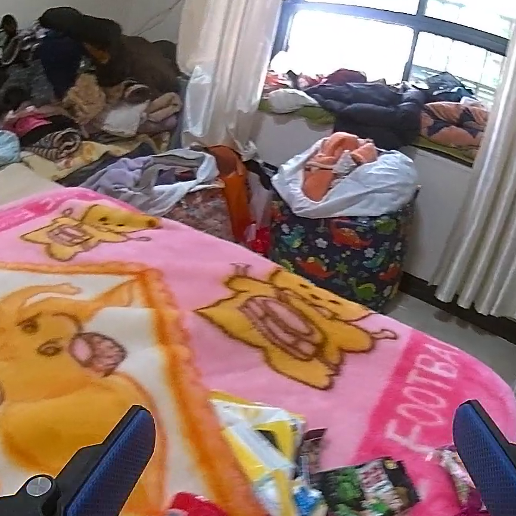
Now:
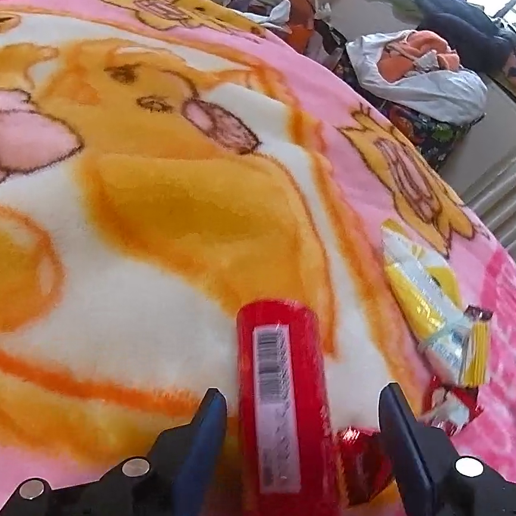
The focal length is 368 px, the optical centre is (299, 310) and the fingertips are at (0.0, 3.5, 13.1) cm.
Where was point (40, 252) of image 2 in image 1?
out of view
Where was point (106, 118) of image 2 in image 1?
[18, 370]
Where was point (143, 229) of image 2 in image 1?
[36, 455]
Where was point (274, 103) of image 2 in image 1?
[140, 312]
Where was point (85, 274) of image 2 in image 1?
[8, 485]
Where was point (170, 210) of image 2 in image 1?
[48, 441]
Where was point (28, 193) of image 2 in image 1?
out of view
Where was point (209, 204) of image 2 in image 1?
[72, 430]
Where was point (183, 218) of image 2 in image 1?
[57, 445]
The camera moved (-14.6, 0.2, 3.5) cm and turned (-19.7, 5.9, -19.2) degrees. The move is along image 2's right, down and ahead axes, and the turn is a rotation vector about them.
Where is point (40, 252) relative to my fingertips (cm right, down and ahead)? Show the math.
In image 1: out of view, so can't triangulate
Depth ~ 11.9 cm
Right of the camera ~ -10.3 cm
Down from the camera ~ -2.3 cm
From the fingertips = (right, down, depth) - fingertips = (-10.3, -2.3, 11.9) - (0.0, 3.5, 13.1) = (-10.3, -5.8, -1.2) cm
Between the fingers? no
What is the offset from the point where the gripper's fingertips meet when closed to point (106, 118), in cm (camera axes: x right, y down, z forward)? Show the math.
In image 1: (18, 370)
Lens distortion: too large to triangulate
Depth ~ 18.1 cm
Right of the camera ~ -11.9 cm
Down from the camera ~ -11.8 cm
From the fingertips = (right, down, depth) - fingertips = (-11.9, -11.8, 18.1) - (0.0, 3.5, 13.1) = (-11.9, -15.3, 5.0) cm
Between the fingers? no
